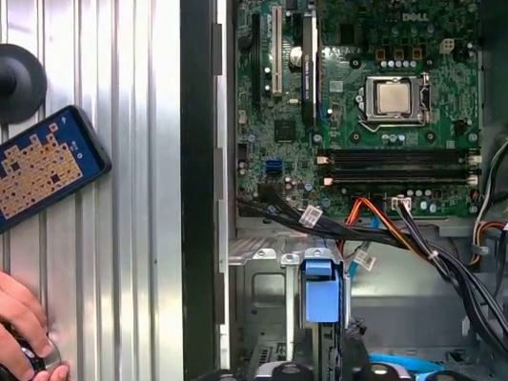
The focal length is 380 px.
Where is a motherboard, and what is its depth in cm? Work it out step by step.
Location: (358, 82)
Opposite edges: (236, 97), (478, 97)
Apparent size = 478 - 236 = 242 px
Actual size: about 24.4 cm
Depth = focal length * actual size / apparent size = 380 * 24.4 / 242 = 38.3 cm
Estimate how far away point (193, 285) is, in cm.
22.3
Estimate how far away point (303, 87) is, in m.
0.311
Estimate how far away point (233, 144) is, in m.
0.374
